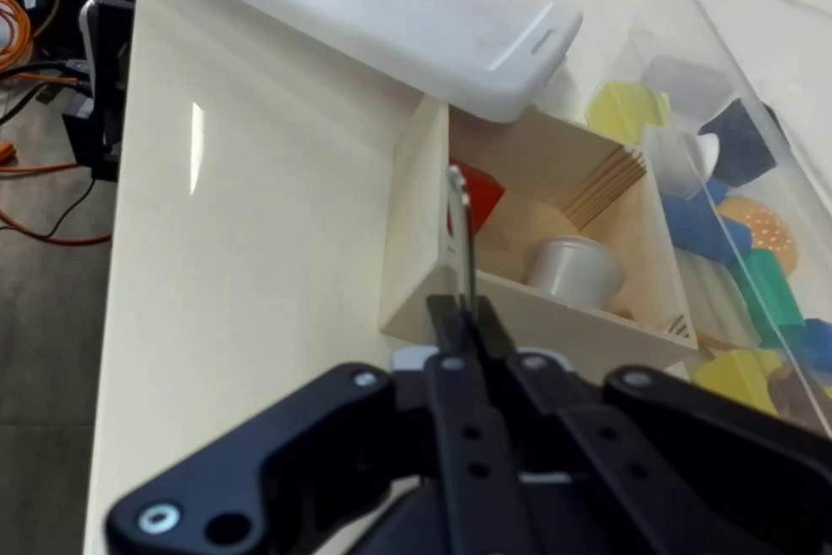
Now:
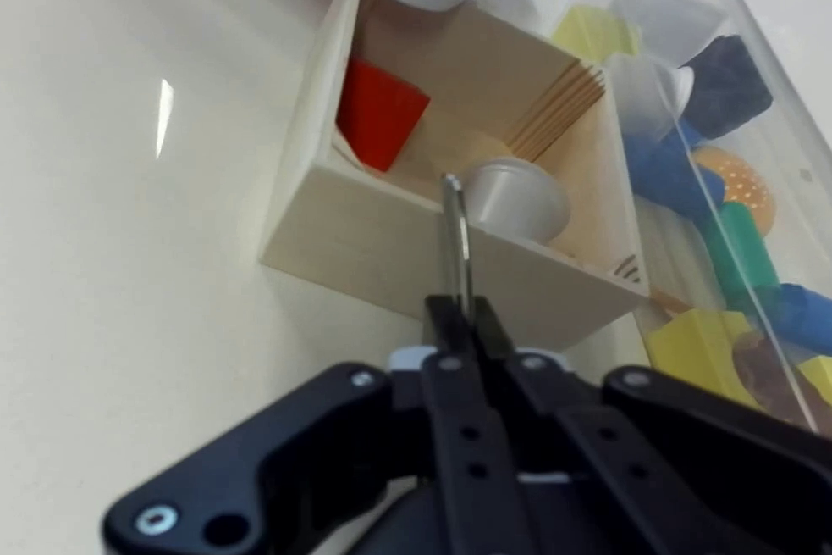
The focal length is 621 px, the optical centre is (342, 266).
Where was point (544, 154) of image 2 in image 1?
[594, 220]
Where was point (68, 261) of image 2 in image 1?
[246, 342]
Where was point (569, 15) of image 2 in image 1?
[604, 90]
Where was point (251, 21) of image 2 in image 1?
[346, 125]
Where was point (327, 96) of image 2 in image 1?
[437, 207]
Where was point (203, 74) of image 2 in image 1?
[317, 177]
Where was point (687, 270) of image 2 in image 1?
[724, 314]
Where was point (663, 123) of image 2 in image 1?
[692, 185]
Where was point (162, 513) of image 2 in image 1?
on the gripper
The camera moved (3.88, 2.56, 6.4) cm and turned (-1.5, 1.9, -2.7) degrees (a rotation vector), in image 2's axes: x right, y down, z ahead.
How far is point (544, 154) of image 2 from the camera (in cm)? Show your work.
Same point in image 1: (594, 220)
Lens distortion: small
With the camera's turn undone = (594, 220) rotated by (1.5, -1.9, 2.7) degrees = (573, 216)
Shift in y = 216 - 154 = 62 px
Pixels from centre = 216 - 266 = -50 px
Depth = (focal length · move down - pixels from centre · move ahead) / shift = (621 · 2.56 - (-50) · 6.4) / 62 = (1589.76 - (-320)) / 62 = 1909.76 / 62 = 30.8 cm
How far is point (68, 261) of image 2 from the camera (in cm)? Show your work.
Same point in image 1: (246, 342)
Lens distortion: small
With the camera's turn undone = (246, 342) rotated by (1.5, -1.9, 2.7) degrees = (222, 321)
Shift in x = 222 - 68 = 154 px
Pixels from centre = 222 - 342 = -120 px
Depth = (focal length · move right - pixels from centre · move ahead) / shift = (621 · 3.88 - (-120) · 6.4) / 154 = (2409.48 - (-768)) / 154 = 3177.48 / 154 = 20.6 cm
